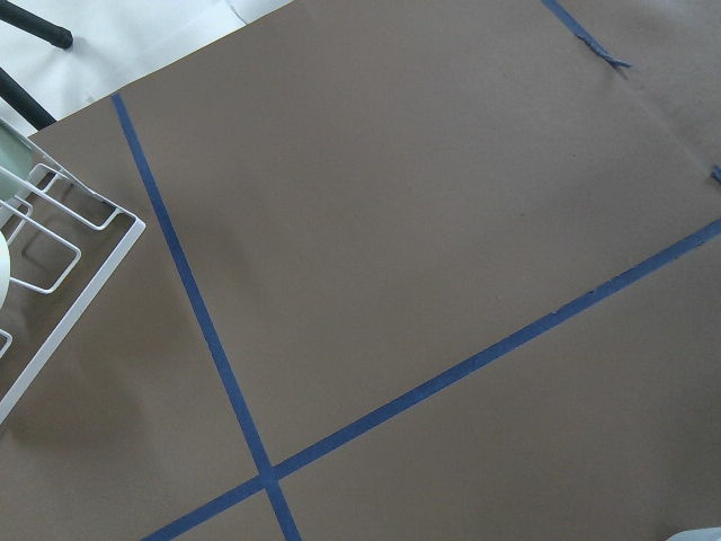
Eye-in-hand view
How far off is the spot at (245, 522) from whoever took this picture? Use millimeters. roughly 357 mm
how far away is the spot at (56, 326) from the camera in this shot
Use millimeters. roughly 421 mm
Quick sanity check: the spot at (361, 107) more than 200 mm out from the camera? yes
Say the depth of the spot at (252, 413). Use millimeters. roughly 383 mm
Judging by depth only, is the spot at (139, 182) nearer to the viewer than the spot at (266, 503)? no
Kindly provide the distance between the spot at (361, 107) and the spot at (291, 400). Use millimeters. roughly 260 mm
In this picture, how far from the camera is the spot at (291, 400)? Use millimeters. roughly 382 mm
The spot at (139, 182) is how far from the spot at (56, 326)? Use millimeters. roughly 142 mm
